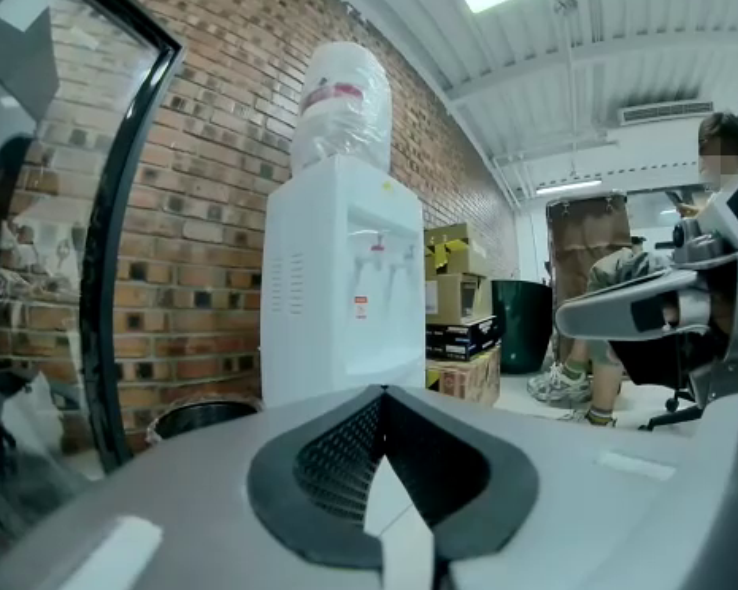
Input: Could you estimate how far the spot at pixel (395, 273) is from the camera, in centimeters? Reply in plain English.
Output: I'd say 54.2 cm.
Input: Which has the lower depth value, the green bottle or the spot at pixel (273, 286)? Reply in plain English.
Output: I'd need a view that shows the green bottle, and this one doesn't.
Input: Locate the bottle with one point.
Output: (343, 100)
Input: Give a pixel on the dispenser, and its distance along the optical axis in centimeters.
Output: (343, 292), 38.6 cm
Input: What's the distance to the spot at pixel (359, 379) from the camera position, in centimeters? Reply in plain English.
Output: It's roughly 40.0 cm from the lens.
